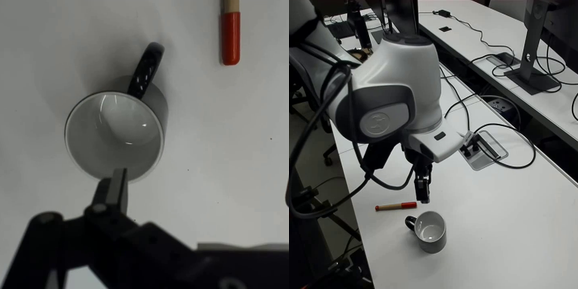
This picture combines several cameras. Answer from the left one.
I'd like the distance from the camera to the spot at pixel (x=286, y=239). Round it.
0.36 metres
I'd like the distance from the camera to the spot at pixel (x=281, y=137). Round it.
0.32 metres
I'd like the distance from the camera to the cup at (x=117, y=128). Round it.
0.34 metres
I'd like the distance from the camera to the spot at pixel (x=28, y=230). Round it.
0.10 metres
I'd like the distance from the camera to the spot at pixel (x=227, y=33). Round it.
0.28 metres
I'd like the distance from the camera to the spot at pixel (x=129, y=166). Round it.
0.30 metres
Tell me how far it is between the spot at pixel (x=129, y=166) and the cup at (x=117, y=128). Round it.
0.06 metres
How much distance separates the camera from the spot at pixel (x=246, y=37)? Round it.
0.29 metres
